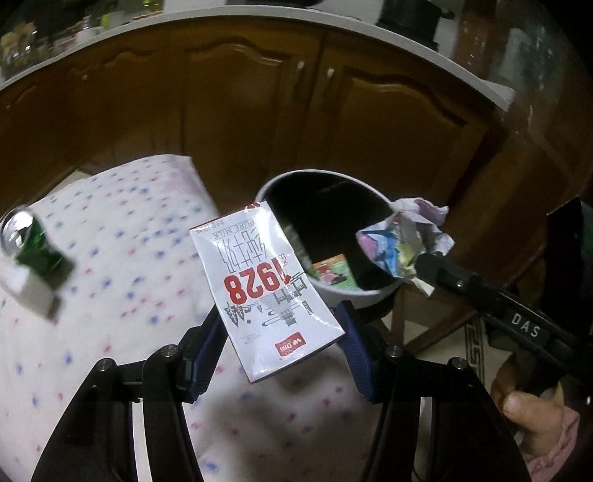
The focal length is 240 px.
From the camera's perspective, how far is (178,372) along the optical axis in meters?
0.07

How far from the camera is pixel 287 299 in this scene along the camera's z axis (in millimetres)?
105

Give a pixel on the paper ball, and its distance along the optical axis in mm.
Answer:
[403,239], 159 mm

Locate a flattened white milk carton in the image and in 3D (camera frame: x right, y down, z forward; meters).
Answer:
(264, 291), at (-0.014, 0.023, 0.105)

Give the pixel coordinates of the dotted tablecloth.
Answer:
(113, 269)

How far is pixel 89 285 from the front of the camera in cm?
16.6

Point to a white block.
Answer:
[25, 294]

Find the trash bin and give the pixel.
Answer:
(354, 297)

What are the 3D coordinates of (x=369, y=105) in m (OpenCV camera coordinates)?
(0.178, -0.324, 0.480)

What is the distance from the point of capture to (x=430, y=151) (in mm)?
508

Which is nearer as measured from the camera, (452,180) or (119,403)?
(119,403)

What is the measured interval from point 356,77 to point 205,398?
619 mm

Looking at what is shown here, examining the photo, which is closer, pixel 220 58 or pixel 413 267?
pixel 413 267

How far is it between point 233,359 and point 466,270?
0.605 ft

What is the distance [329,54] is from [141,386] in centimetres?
61.3

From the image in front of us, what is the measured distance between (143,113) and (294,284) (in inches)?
34.59

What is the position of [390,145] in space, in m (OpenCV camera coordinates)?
(0.241, -0.243, 0.534)

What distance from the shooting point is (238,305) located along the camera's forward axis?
0.327 feet

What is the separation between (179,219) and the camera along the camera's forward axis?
0.815 feet

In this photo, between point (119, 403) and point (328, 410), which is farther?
point (328, 410)

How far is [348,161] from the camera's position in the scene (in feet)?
1.98

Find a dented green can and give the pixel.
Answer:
(30, 243)

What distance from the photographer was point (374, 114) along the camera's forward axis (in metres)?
0.49
